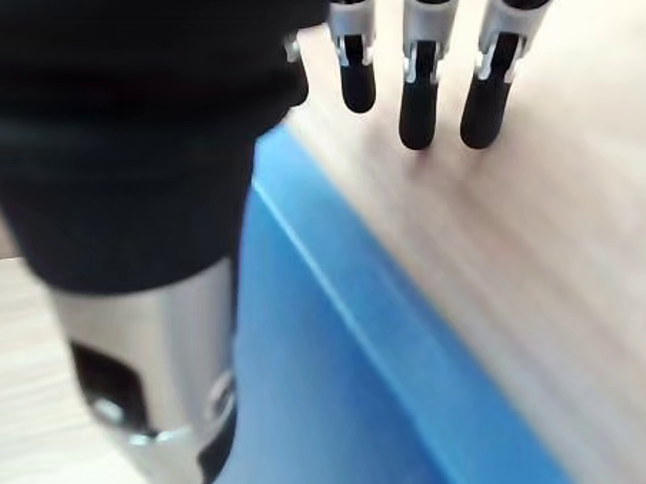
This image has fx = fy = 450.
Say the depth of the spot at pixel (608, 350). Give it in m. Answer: about 0.088 meters
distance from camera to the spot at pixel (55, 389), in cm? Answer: about 29.7 centimeters
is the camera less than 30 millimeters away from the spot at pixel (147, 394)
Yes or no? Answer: no
